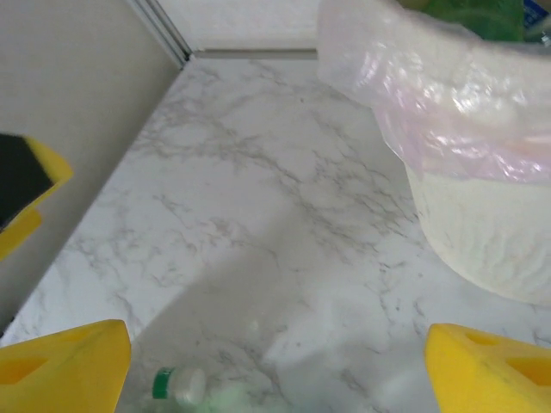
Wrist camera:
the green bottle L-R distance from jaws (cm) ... right by 11.6
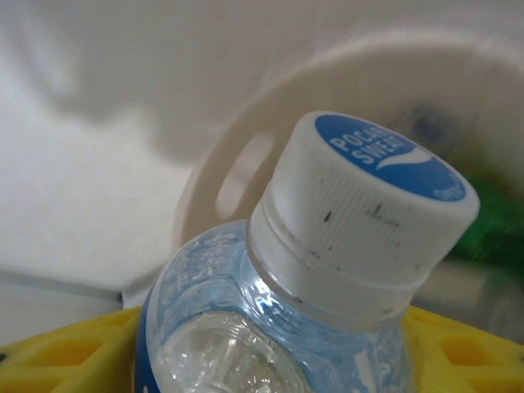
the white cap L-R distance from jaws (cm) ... right by 1.8
